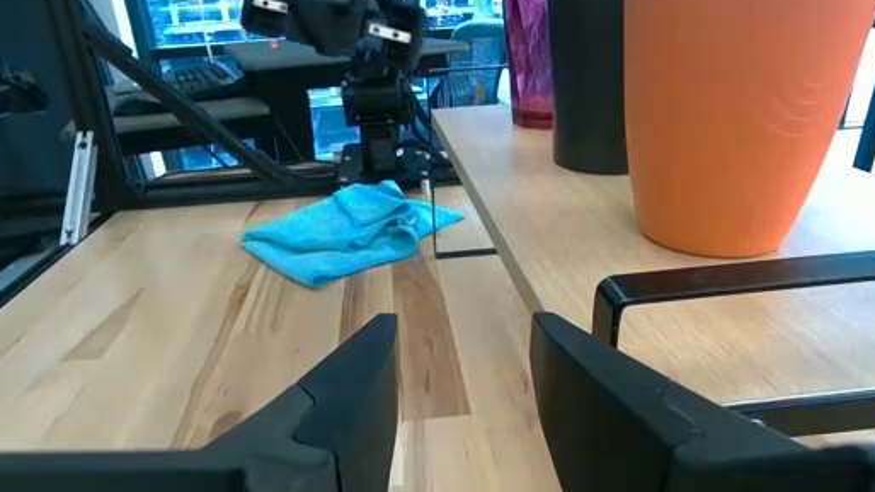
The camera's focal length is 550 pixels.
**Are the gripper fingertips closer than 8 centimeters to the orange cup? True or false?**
false

